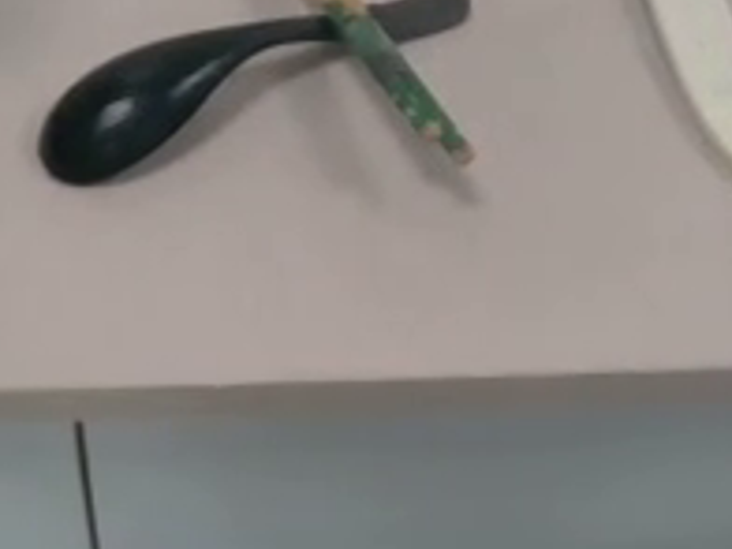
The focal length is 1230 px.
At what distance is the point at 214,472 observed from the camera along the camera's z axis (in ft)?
1.307

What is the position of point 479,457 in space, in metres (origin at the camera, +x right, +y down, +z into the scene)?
(0.036, 0.060, 0.414)

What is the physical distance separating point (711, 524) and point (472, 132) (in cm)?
19.2

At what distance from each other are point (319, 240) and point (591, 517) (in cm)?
17.2

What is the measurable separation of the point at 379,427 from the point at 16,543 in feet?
0.480

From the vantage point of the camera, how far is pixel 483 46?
43.9 cm

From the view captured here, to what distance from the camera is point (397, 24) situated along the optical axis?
43.0cm

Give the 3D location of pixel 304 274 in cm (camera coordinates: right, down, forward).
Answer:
(-1.9, 0.0, 36.4)

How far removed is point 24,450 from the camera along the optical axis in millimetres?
373

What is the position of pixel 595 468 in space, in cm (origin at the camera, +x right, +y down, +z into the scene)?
(7.7, 6.7, 43.5)

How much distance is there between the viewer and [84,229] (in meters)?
0.364

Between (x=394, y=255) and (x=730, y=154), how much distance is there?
0.120m

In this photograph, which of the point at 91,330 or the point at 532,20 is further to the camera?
the point at 532,20

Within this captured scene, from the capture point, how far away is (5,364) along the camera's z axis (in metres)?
0.331

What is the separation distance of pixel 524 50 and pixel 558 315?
117 millimetres

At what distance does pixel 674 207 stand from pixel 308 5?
0.477ft

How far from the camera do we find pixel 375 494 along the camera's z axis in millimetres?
431

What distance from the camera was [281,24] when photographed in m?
0.396

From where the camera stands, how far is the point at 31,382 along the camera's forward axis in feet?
1.076
